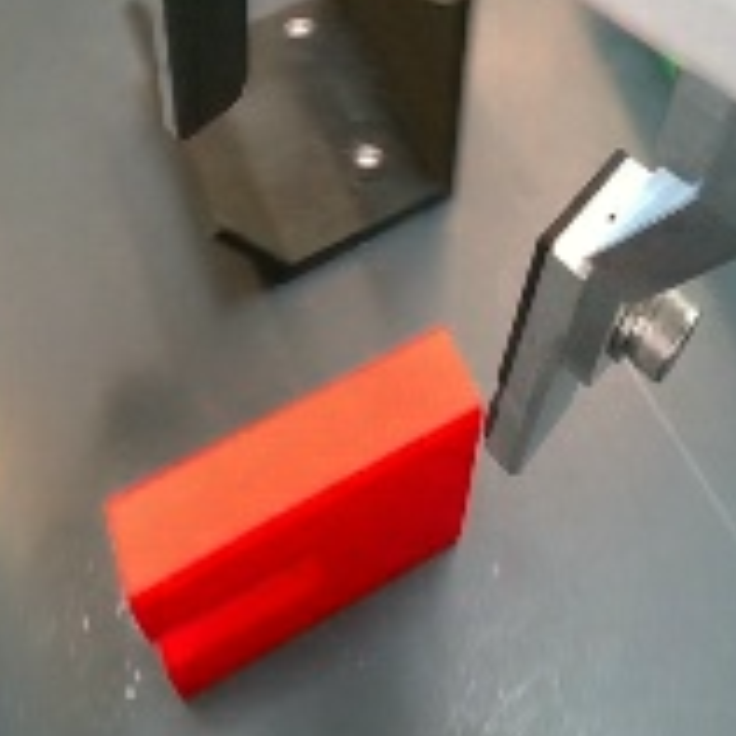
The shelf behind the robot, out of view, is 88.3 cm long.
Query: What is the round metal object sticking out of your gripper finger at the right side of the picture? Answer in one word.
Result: Screw
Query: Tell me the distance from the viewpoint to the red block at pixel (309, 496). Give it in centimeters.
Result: 18.7 centimetres
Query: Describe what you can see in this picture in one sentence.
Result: A red block sits on a grey surface beside a metal gripper finger, with a dark angular bracket behind it.
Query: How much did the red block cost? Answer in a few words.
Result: I can't tell from a photo.
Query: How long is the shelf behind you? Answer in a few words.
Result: 88.3 cm
